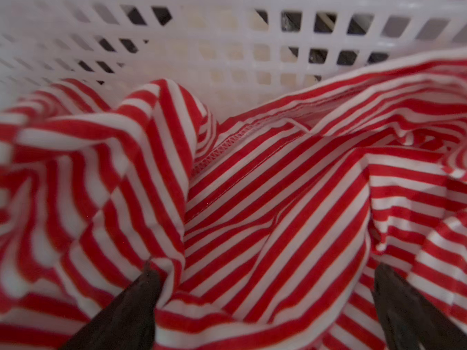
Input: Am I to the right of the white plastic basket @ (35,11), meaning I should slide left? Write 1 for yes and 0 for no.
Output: 1
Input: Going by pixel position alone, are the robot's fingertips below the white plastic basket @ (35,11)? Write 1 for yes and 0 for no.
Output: 1
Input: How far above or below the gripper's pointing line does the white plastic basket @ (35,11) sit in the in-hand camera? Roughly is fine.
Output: up 9 cm
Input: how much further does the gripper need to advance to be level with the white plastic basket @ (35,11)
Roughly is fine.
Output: 5 cm
